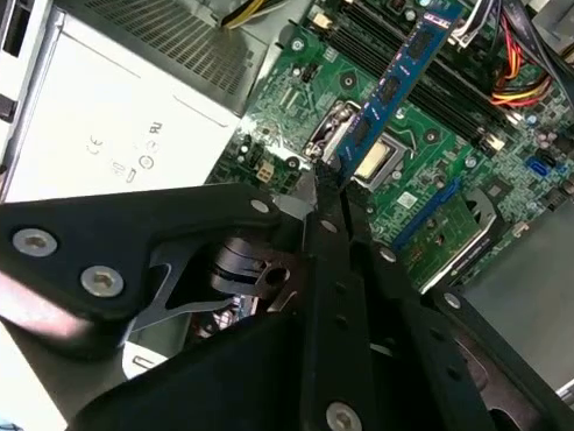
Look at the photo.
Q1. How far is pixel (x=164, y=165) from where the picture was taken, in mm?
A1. Approximately 208mm.

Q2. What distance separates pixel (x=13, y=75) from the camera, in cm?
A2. Approximately 18cm.

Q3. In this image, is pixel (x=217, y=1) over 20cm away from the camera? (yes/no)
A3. Yes.

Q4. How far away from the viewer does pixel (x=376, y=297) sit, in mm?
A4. Approximately 107mm.

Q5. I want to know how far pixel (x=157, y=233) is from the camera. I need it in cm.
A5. Approximately 9cm.

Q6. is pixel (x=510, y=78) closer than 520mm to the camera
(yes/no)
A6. Yes.

